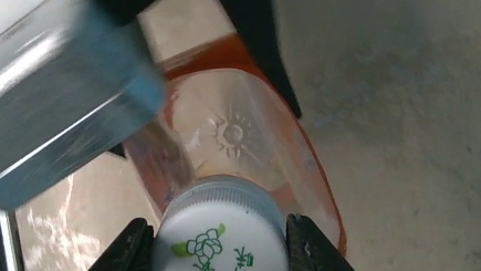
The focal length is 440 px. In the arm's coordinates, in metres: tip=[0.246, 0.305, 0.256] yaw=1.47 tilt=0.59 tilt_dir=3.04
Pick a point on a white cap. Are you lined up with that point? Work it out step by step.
White cap: at (220, 257)
Spot straight below the gripper: (221, 239)
Offset right in the picture ≈ 0.000 m
Offset up in the picture ≈ -0.002 m
Picture right, in the arm's axes = (cos(yaw), sin(yaw)) = (cos(1.47), sin(1.47)) = (0.101, 0.995)
Picture up, in the arm's axes = (-sin(yaw), cos(yaw)) = (-0.995, 0.101)
Move = offset right × picture right + offset up × picture up = 0.000 × (0.101, 0.995) + (-0.002) × (-0.995, 0.101) = (0.002, 0.000) m
Target = tip + move = (0.246, 0.305) + (0.002, 0.000) = (0.248, 0.305) m
Length of the move = √(0.002² + 0.000²) = 0.002 m
Lined up (within 0.02 m)? 0.002 < 0.02, so yes
